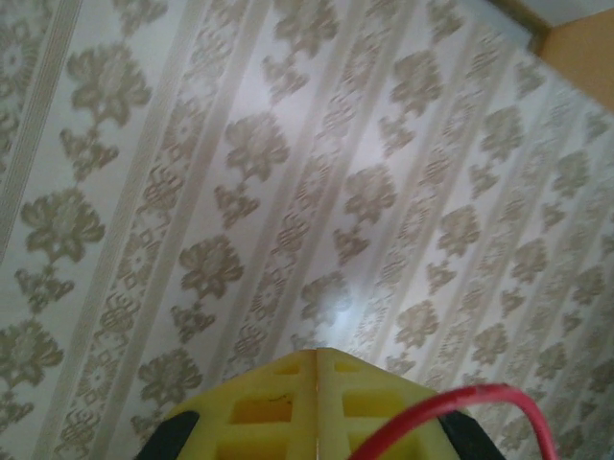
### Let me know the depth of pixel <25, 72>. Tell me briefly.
Pixel <25, 72> lies at roughly 30.8 cm from the camera.

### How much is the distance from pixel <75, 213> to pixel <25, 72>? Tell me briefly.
A string stretched from pixel <75, 213> to pixel <25, 72> would measure 12.3 cm.

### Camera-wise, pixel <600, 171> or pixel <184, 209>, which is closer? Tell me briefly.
Between pixel <600, 171> and pixel <184, 209>, the lens is nearest to pixel <184, 209>.

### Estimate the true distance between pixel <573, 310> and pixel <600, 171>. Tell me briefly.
The straight-line distance between pixel <573, 310> and pixel <600, 171> is 21.9 cm.

